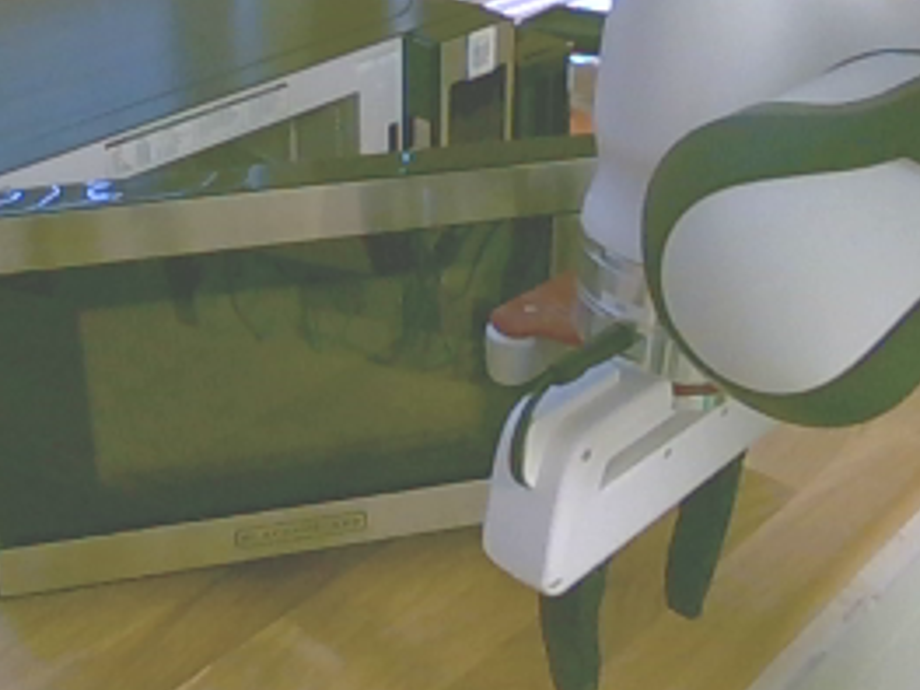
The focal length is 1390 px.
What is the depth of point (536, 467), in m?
0.523
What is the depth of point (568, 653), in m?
0.601
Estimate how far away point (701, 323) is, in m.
0.414
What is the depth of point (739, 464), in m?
0.643
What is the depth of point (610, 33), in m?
0.523
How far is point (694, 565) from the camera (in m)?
0.660
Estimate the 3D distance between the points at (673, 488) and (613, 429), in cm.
7.3
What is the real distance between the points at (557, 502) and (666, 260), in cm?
14.0
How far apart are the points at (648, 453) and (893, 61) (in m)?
0.190
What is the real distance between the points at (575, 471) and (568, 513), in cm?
1.8
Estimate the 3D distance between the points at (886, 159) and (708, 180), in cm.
5.3
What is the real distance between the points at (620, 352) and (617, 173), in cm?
7.0
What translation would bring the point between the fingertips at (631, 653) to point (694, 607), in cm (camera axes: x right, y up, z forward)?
3.4, 1.6, 1.8
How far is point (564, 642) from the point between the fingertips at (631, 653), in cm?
6.6
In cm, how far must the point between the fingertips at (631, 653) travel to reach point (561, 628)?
7.2
